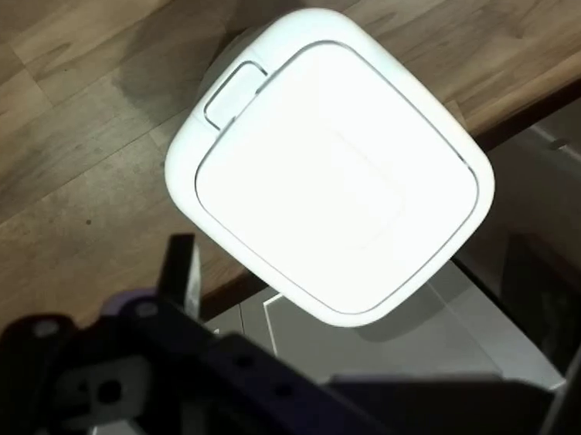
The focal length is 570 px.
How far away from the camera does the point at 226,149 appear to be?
66.5cm

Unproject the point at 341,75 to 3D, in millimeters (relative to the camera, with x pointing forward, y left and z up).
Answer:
(660, -59, 166)

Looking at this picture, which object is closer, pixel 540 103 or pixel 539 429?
pixel 539 429

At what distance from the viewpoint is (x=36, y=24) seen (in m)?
1.13

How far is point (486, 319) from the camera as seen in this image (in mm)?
947

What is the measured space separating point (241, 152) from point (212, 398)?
23.36 inches

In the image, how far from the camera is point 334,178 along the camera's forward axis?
0.70 m

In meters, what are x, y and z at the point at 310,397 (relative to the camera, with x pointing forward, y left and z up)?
(0.085, -0.003, -0.027)

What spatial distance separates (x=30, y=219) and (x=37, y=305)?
0.726ft

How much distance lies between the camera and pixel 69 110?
1196 mm

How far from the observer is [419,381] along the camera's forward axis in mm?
101

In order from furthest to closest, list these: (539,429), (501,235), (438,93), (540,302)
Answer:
(438,93) > (501,235) > (540,302) > (539,429)

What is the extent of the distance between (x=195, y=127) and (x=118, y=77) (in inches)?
24.59

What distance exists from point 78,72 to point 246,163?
683mm

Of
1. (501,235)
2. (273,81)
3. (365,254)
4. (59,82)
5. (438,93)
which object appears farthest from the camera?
(438,93)

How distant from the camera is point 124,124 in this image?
1.22m

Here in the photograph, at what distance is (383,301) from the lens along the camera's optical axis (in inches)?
30.39

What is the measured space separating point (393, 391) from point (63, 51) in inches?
48.28

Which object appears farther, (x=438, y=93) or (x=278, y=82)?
(x=438, y=93)

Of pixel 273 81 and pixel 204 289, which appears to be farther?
pixel 204 289

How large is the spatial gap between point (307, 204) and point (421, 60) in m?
0.71

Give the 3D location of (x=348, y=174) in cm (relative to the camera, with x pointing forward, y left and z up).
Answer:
(70.2, -7.0, 5.3)

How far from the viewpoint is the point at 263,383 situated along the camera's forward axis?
8.7cm
